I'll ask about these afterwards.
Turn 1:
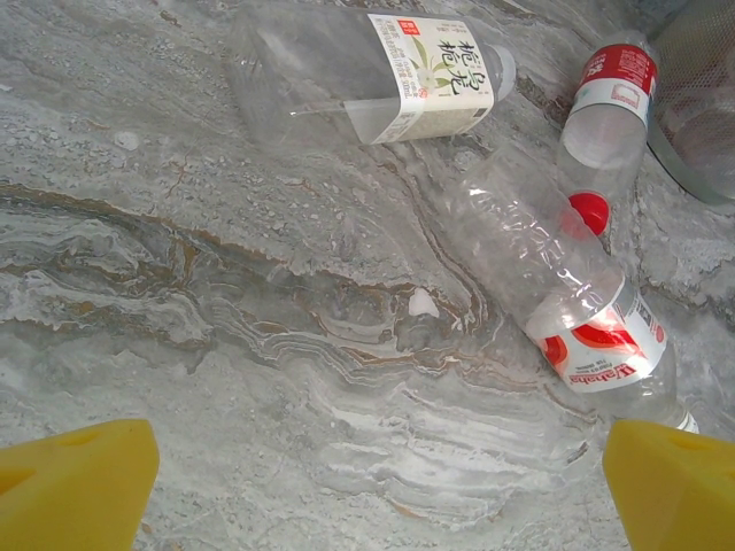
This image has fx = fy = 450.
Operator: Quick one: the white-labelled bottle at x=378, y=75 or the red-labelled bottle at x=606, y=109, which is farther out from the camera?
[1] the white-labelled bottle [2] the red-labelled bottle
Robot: 2
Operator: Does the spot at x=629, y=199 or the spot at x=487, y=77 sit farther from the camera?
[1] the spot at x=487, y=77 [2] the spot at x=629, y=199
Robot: 2
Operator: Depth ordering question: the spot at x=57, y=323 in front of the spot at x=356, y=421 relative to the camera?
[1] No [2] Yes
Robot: 2
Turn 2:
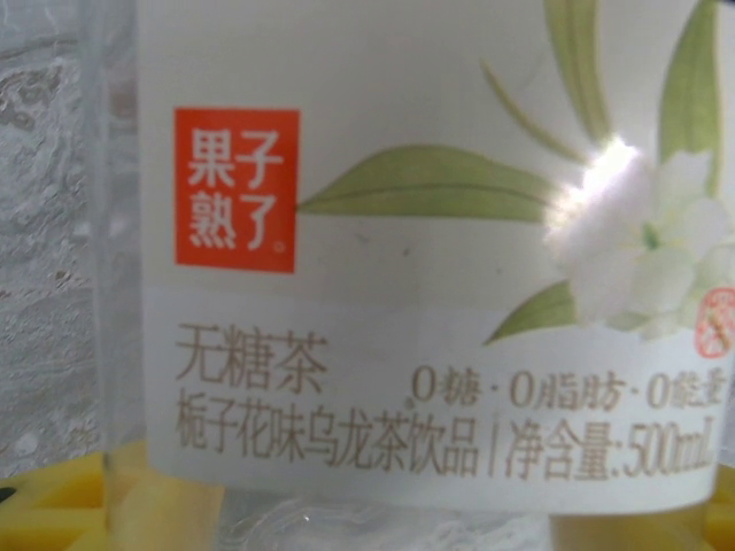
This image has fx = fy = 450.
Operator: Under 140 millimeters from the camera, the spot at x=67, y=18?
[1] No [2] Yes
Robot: 1
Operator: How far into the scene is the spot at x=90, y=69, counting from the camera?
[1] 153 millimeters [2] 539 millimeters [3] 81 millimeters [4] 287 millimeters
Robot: 4
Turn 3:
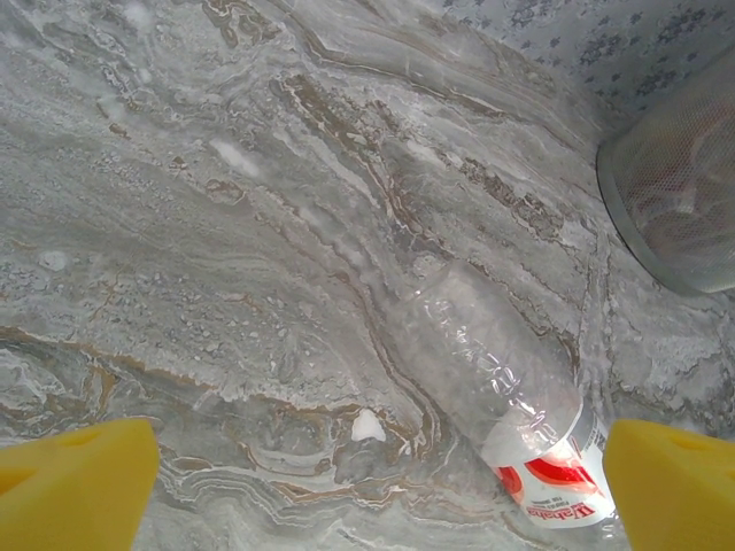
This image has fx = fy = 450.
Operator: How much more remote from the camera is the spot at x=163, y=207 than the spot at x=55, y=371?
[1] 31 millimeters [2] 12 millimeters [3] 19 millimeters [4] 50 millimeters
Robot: 4
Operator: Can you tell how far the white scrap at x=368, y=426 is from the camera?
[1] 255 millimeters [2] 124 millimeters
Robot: 1
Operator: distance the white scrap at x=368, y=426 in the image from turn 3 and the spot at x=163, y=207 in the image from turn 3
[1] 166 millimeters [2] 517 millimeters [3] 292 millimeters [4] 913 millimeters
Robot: 1
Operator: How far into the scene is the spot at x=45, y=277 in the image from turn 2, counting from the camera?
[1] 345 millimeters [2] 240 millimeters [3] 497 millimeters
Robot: 2
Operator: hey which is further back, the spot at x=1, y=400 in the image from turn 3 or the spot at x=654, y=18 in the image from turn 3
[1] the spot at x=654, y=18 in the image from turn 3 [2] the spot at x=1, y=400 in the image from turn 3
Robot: 1
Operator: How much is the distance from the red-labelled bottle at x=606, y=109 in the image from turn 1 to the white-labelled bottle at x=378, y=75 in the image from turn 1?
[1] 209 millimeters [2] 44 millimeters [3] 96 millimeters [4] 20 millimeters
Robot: 1
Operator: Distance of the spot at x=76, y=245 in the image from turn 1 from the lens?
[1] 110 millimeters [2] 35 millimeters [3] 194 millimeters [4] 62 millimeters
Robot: 3
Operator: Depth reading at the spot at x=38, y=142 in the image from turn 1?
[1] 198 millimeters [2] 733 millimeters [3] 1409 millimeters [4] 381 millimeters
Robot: 1
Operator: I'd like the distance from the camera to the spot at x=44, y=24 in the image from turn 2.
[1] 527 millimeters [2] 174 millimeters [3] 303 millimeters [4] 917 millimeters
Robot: 3
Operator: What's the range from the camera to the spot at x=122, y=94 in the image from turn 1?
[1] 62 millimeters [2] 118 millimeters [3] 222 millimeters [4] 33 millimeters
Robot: 3
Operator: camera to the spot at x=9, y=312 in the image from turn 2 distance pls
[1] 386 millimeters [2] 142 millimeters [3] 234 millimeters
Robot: 3
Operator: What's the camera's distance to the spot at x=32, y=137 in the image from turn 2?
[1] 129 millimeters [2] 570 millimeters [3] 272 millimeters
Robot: 3
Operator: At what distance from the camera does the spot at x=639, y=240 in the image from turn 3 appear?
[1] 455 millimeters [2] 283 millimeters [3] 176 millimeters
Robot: 1
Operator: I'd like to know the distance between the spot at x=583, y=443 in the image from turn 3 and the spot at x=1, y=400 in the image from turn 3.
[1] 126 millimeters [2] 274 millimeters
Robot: 2
